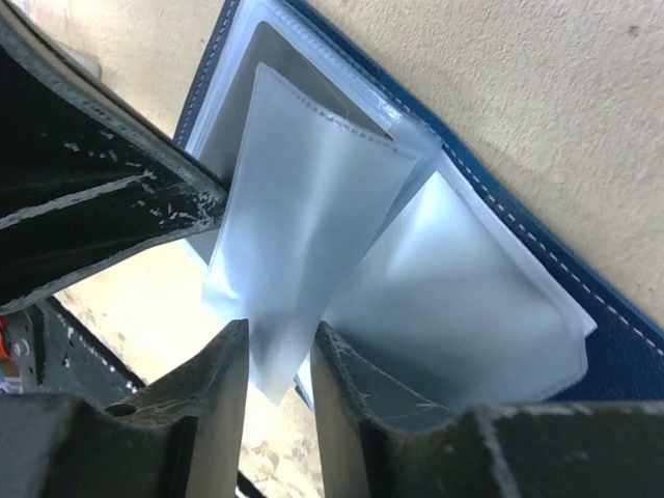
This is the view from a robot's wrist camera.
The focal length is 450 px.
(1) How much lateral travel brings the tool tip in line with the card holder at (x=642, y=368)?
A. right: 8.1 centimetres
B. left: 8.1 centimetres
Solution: A
